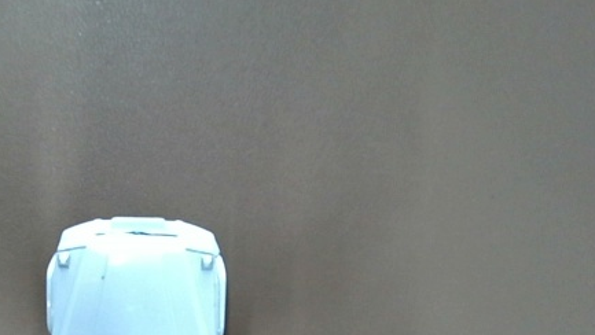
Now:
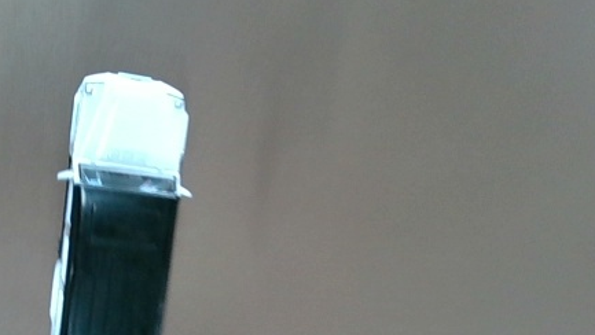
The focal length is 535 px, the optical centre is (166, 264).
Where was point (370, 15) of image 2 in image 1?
[520, 273]
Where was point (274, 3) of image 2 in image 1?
[365, 285]
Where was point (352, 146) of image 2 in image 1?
out of view
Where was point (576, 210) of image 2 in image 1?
out of view
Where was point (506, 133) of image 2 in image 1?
out of view
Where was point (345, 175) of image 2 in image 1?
out of view
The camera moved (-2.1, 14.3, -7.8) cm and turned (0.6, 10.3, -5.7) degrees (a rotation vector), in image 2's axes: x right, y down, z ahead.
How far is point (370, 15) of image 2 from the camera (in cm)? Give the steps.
Same point in image 1: (520, 273)
Lens distortion: small
Without the rotation = (520, 273) rotated by (-0.6, -10.3, 5.7) degrees = (393, 305)
Shift in y = 305 - 15 = 290 px
Pixels from centre = 305 - 264 = 41 px
Depth = (focal length × move down - pixels from centre × move ahead) / shift = (535 × 14.3 - 41 × (-7.8)) / 290 = (7650.5 - (-319.8)) / 290 = 7970.3 / 290 = 27.5 cm
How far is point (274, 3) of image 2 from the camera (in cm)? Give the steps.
Same point in image 1: (365, 285)
Lens distortion: small
Without the rotation = (365, 285) rotated by (-0.6, -10.3, 5.7) degrees = (258, 304)
Shift in y = 304 - 3 = 301 px
Pixels from centre = 304 - 264 = 40 px
Depth = (focal length × move down - pixels from centre × move ahead) / shift = (535 × 14.3 - 40 × (-7.8)) / 301 = (7650.5 - (-312)) / 301 = 7962.5 / 301 = 26.5 cm
